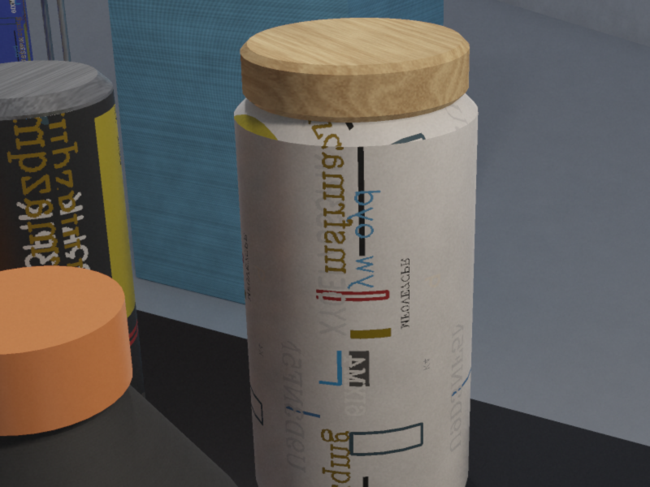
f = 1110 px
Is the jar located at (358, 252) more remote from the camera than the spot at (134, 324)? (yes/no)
No.
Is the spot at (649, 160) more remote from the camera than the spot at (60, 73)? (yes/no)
Yes.
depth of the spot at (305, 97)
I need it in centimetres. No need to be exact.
Roughly 28 centimeters.
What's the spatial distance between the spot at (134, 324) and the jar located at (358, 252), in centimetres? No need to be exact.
Roughly 10 centimeters.
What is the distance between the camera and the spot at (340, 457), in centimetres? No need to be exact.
Roughly 32 centimeters.
